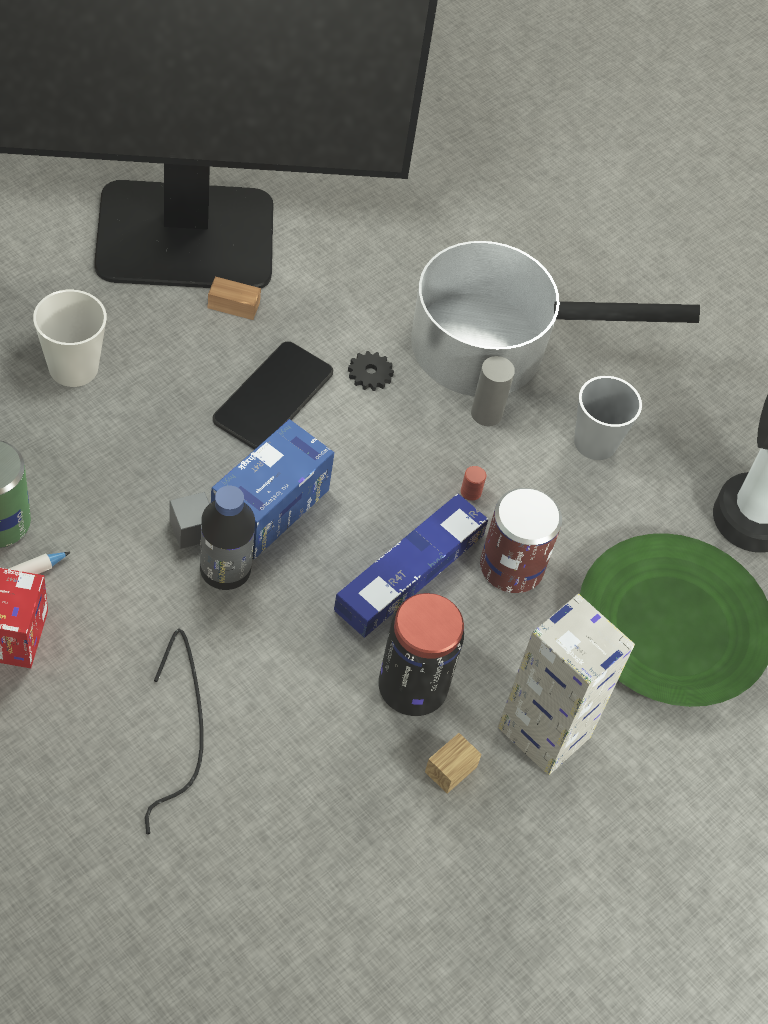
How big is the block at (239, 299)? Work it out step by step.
Physical span ≈ 6.1 cm
Endpoints: (209, 291), (258, 304)
Span in pixels = √((258 - 209)² + (304 - 291)²) = 51 px
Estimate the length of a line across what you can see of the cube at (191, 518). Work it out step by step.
Physical span ≈ 5.5 cm
Endpoints: (185, 496), (198, 543)
Span in pixels = √((198 - 185)² + (543 - 496)²) = 49 px
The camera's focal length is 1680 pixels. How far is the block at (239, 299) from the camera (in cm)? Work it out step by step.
Depth = focal length · physical span / span in pixels = 1680 · 6.1 / 51 = 200.9 cm
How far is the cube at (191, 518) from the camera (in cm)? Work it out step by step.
Depth = focal length · physical span / span in pixels = 1680 · 5.5 / 49 = 188.6 cm
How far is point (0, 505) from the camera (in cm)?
178.1
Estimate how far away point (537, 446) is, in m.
2.010
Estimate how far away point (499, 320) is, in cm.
210.8
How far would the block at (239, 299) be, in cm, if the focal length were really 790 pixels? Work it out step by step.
Depth = focal length · physical span / span in pixels = 790 · 6.1 / 51 = 94.5 cm
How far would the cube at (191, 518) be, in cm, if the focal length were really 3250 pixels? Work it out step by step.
Depth = focal length · physical span / span in pixels = 3250 · 5.5 / 49 = 364.8 cm
